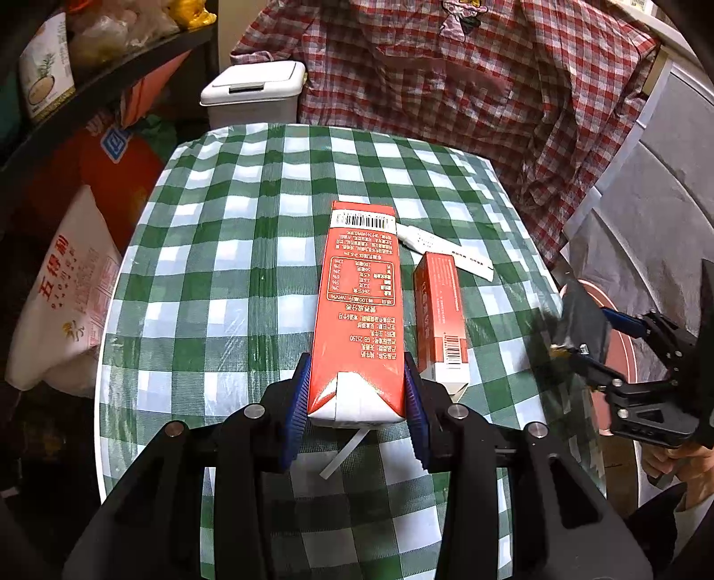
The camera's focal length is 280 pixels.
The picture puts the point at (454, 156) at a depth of 365 mm.
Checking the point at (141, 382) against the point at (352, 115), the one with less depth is the point at (141, 382).
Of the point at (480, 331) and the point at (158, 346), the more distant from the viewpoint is the point at (480, 331).
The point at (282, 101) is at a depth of 394 mm.
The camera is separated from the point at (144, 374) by 151 mm.
